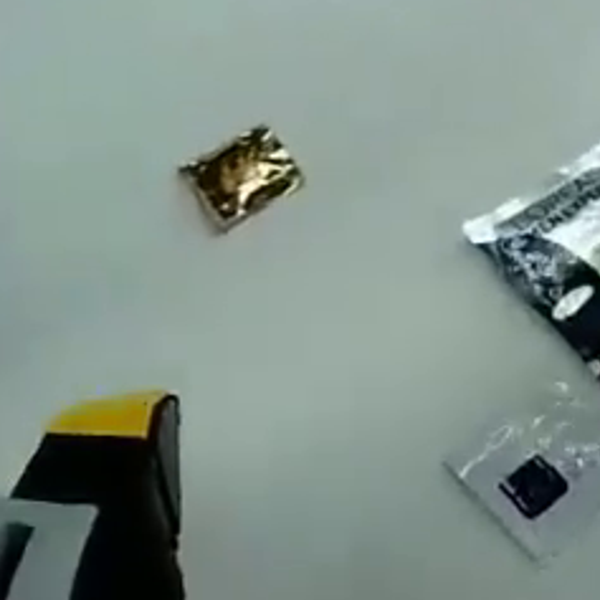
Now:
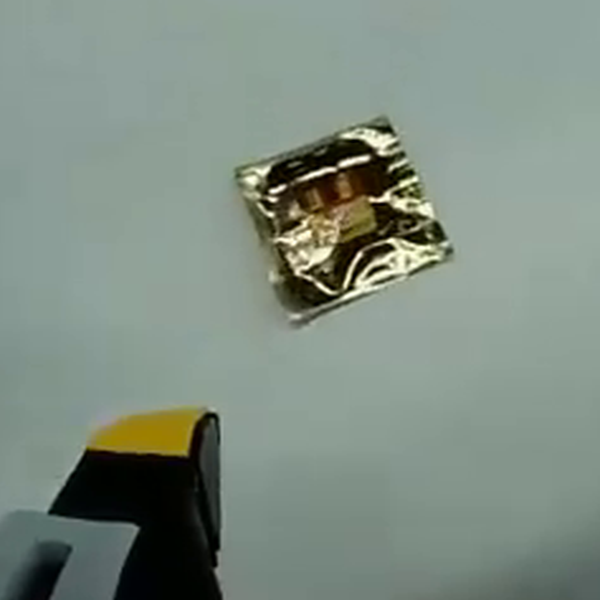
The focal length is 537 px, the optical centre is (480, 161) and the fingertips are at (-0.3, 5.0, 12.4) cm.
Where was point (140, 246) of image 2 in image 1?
[119, 219]
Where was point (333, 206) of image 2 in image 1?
[236, 170]
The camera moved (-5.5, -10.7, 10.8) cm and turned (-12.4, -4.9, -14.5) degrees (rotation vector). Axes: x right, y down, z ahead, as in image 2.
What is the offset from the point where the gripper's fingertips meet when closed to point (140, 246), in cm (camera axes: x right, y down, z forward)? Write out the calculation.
Same point in image 1: (119, 219)
Lens distortion: too large to triangulate
Depth ~ 16.9 cm
Right of the camera ~ -12.7 cm
Down from the camera ~ 3.2 cm
From the fingertips = (right, down, depth) - fingertips = (-12.7, 3.2, 16.9) - (-0.3, 5.0, 12.4) = (-12.4, -1.8, 4.5) cm
Would the fingertips close on that exact spot? no
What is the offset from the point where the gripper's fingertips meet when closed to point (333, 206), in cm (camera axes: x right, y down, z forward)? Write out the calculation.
Same point in image 1: (236, 170)
Lens distortion: large, but it mostly cancels out here
Corrected for the turn = (236, 170) rotated by (12.4, 4.9, 14.5) degrees = (303, -1)
Parallax in y = -1 - 206 = -207 px
Pixels from centre = -1 - 161 = -162 px
Depth = (focal length * move down - pixels from centre * move ahead) / parallax = (537 * (-10.7) - (-162) * 10.8) / (-207) = (-5745.9 - (-1749.6)) / (-207) = -3996.3 / (-207) = 19.3 cm
Right of the camera ~ -5.5 cm
Down from the camera ~ 1.6 cm
From the fingertips = (right, down, depth) - fingertips = (-5.5, 1.6, 19.3) - (-0.3, 5.0, 12.4) = (-5.2, -3.4, 6.9) cm
Would the fingertips close on that exact spot? no
